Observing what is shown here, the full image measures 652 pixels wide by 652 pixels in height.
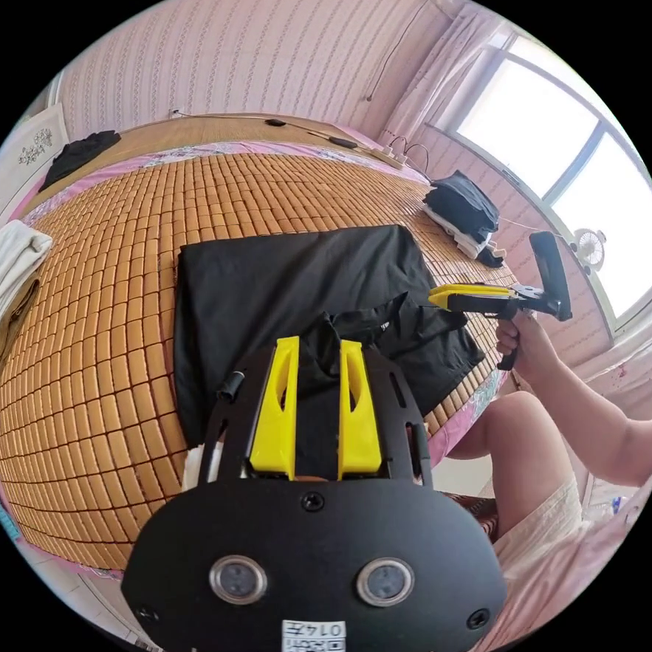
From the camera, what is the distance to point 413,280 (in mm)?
374

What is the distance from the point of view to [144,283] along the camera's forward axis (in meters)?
0.226

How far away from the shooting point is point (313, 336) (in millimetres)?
259

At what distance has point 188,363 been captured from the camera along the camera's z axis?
7.53 inches

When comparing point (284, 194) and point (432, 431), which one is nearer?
point (432, 431)

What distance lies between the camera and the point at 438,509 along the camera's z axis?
39 millimetres

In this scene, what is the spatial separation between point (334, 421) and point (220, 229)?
0.358m

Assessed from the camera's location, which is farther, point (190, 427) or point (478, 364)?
point (478, 364)

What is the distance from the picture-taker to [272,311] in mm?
258

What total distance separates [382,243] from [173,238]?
1.268ft

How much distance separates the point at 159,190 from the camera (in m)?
0.330

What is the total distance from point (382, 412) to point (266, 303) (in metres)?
0.219

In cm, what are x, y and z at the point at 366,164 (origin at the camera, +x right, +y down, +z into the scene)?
(18.8, -74.0, 77.7)

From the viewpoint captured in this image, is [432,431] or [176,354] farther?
[432,431]

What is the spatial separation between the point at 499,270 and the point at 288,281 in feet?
2.992

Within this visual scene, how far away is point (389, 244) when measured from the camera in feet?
1.304

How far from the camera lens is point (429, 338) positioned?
12.75 inches

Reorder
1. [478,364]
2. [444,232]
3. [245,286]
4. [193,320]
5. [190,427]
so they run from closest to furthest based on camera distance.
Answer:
[190,427] → [193,320] → [245,286] → [478,364] → [444,232]

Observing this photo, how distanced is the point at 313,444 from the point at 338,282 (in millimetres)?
229

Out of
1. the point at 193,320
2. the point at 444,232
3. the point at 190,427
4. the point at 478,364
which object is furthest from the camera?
the point at 444,232

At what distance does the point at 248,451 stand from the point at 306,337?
200 mm

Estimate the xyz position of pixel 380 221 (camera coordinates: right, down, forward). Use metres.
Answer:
(0.143, -0.272, 0.495)

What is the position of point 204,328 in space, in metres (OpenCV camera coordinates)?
(-0.137, 0.002, 0.210)
